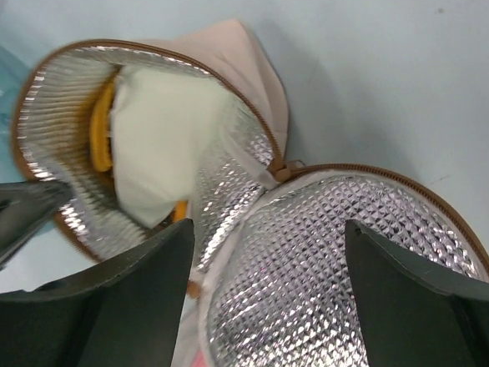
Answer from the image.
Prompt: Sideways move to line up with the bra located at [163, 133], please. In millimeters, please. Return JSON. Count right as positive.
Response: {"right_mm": -82}

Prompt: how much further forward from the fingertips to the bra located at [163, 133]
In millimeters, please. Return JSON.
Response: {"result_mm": 110}

